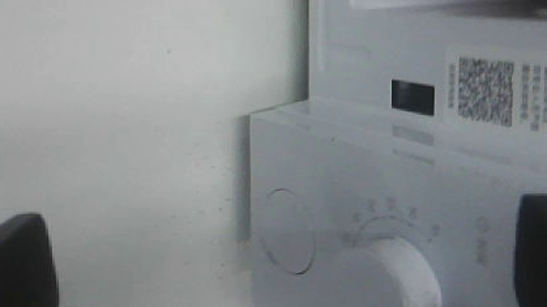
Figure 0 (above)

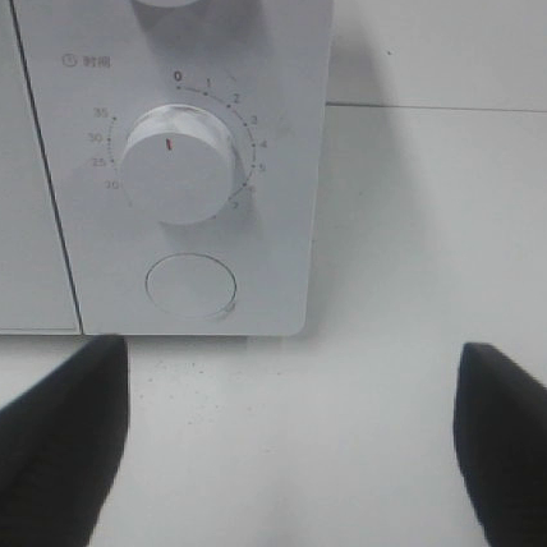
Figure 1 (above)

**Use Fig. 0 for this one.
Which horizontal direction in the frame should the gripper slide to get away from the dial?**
Left

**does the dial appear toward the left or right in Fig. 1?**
Left

